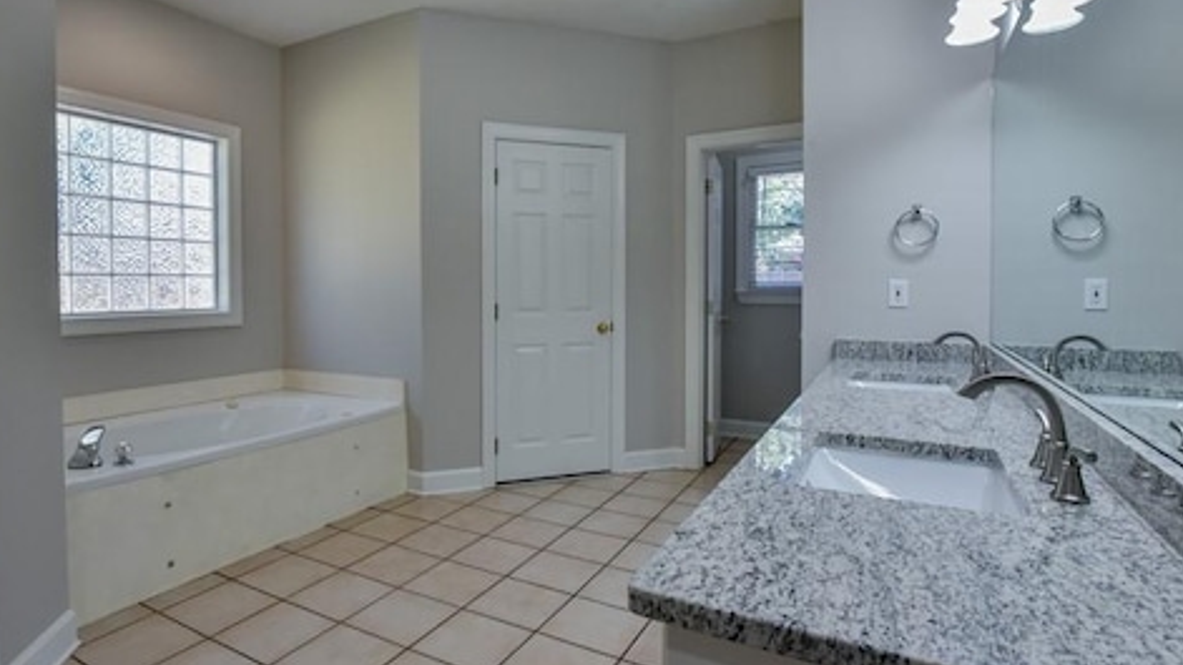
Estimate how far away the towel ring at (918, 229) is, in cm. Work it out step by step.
Opposite edges: (916, 203), (916, 254)
True size ≈ 19.4 cm
Apparent size = 254 - 203 = 51 px
Focal length ≈ 640 px
Depth = focal length * true size / apparent size = 640 * 19.4 / 51 = 243.5 cm
